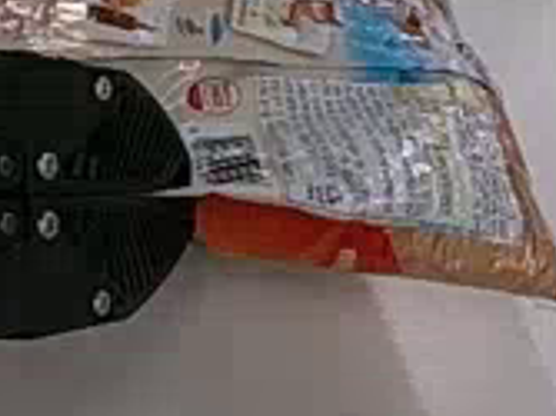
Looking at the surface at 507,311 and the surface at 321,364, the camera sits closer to the surface at 321,364.
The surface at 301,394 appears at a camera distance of 24 centimetres.
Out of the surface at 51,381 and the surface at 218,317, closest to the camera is the surface at 51,381.
